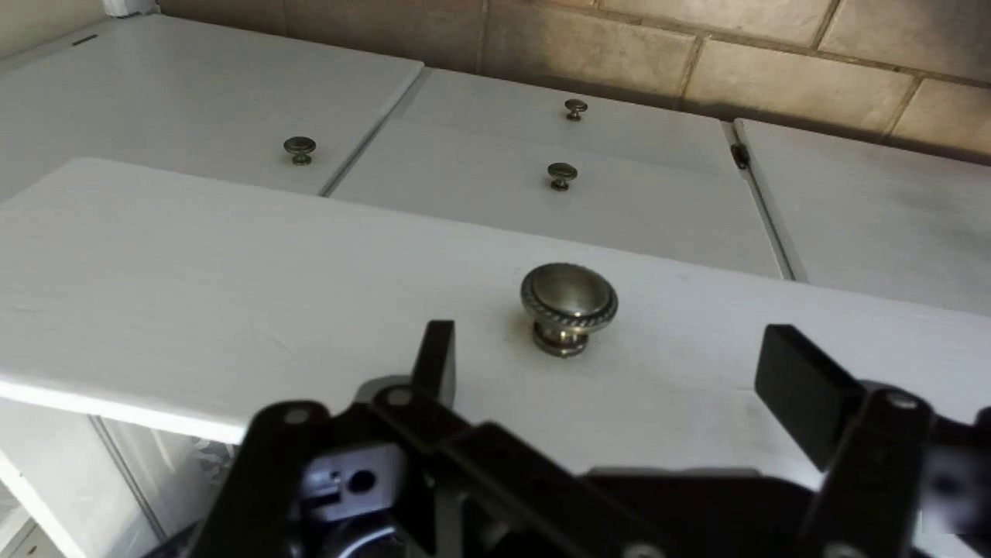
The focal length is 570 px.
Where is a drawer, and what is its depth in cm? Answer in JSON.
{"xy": [438, 171], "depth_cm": 56.0}
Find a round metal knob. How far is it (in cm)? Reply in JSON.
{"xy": [562, 171], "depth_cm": 56.3}
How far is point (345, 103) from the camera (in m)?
0.673
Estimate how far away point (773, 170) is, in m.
0.673
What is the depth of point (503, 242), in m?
0.229
